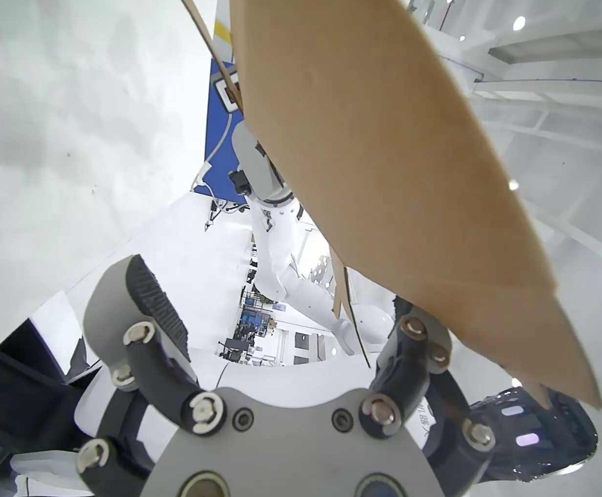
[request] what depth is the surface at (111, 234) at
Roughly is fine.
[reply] 0.3 m.
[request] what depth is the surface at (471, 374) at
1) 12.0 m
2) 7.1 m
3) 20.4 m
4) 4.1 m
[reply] 4)
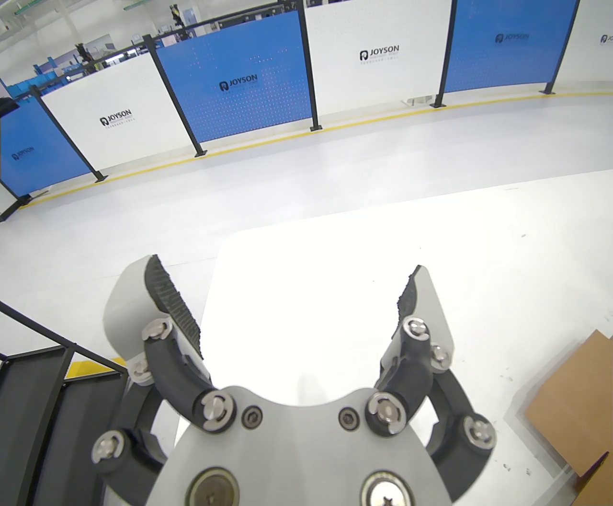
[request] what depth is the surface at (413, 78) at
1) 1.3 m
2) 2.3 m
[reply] 2)
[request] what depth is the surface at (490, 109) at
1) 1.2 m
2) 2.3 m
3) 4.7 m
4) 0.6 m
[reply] 2)
